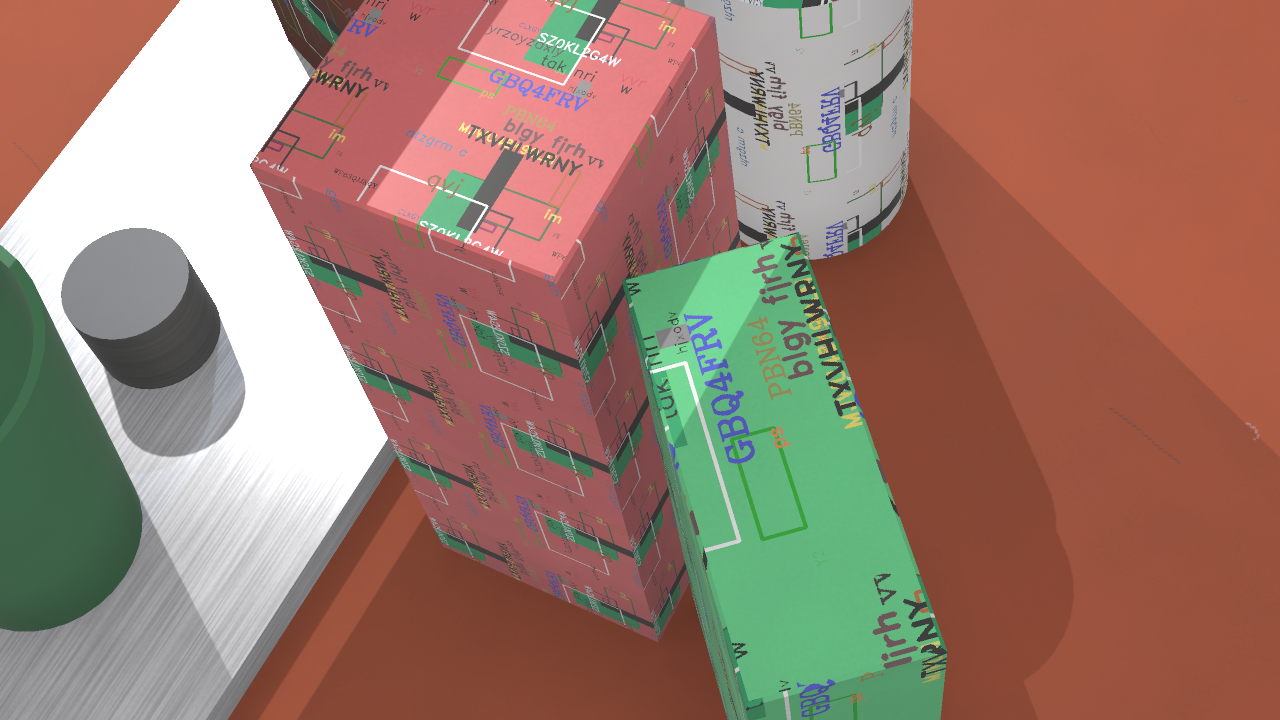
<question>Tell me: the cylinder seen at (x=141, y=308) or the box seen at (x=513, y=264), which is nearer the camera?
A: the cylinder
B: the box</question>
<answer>B</answer>
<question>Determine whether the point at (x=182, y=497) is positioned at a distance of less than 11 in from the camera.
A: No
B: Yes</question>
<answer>A</answer>
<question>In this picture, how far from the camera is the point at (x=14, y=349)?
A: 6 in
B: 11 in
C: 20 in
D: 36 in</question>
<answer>C</answer>
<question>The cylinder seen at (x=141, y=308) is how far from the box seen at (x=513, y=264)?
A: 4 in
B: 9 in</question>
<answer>B</answer>
